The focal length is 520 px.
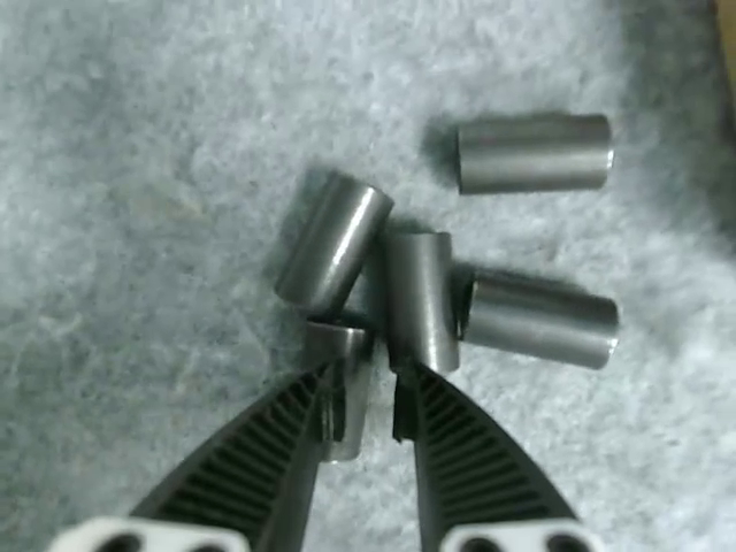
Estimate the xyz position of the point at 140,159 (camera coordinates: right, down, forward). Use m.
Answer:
(-0.067, -0.033, 0.145)

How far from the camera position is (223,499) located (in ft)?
0.27

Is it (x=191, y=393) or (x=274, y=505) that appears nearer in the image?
(x=274, y=505)

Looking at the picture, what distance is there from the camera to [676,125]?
129 mm

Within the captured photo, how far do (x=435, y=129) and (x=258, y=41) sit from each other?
5.4 centimetres

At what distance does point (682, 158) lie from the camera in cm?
12.9

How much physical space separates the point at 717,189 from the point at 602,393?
0.190ft

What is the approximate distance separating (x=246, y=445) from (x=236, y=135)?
85 mm

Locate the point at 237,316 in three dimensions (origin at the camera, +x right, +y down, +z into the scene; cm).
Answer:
(-3.9, 1.1, 14.3)

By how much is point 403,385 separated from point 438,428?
16 mm

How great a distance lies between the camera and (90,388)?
0.15 meters

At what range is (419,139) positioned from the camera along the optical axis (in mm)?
136

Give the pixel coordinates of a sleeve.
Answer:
[345,397]

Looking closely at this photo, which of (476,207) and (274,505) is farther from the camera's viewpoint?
(476,207)

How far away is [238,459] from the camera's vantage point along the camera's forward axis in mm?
90

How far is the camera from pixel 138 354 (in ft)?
0.48

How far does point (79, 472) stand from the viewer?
149mm
